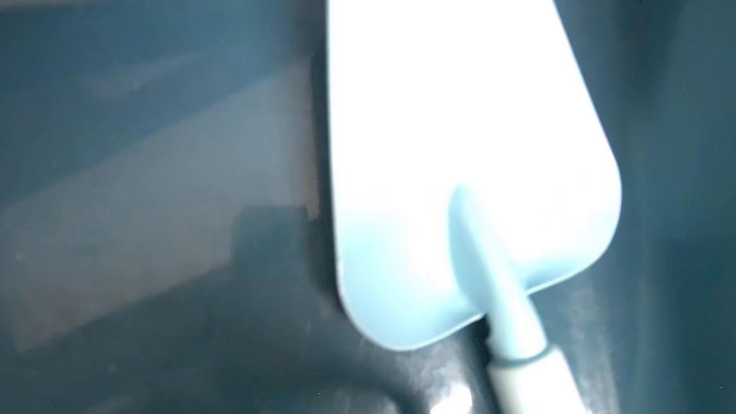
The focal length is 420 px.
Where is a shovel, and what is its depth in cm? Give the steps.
Position in the image: (479, 180)
Edges: (337, 267), (614, 230)
Span in the image = sqrt((614 - 337)^2 + (267 - 230)^2) = 279 px
Real span ≈ 7.0 cm
Distance from the camera = focal length * real span / span in the image = 420 * 7.0 / 279 = 10.5 cm
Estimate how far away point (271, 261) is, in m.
0.097
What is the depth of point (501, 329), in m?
0.099
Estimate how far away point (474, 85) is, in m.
0.098
